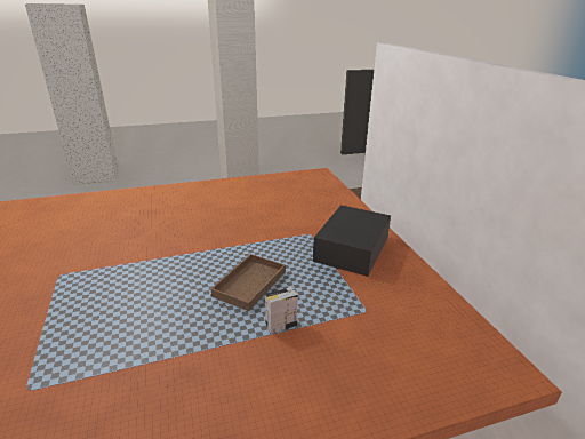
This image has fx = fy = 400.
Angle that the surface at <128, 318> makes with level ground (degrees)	0 deg
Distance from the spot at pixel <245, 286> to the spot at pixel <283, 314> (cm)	13.7 centimeters
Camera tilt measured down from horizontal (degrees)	28 deg
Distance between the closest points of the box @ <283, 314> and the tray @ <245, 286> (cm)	4.5 centimeters
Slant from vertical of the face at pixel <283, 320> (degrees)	0 deg
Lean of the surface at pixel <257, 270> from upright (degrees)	89 deg
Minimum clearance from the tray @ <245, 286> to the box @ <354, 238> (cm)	6.8 centimeters
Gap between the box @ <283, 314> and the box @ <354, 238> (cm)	17.0 centimeters
